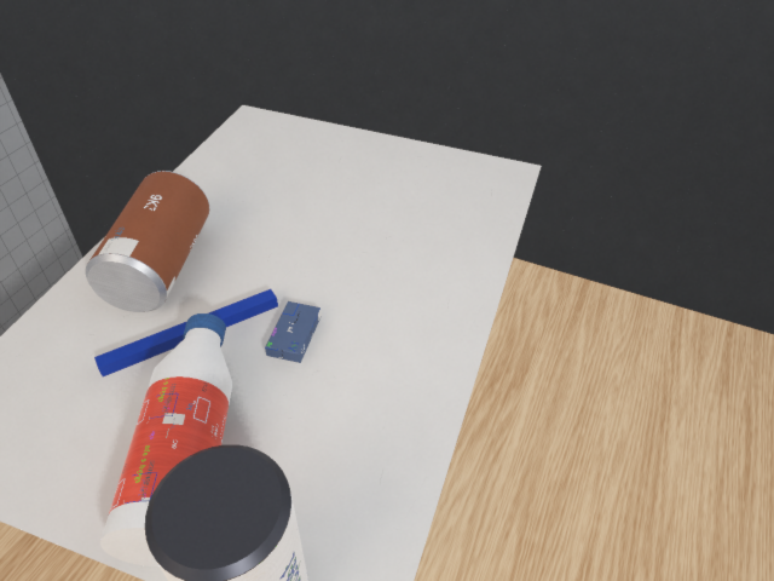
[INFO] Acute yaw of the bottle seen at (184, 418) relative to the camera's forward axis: 2 degrees
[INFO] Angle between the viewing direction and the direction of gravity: 45 degrees
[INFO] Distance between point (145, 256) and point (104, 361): 0.087 metres
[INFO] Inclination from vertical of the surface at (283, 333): 90 degrees
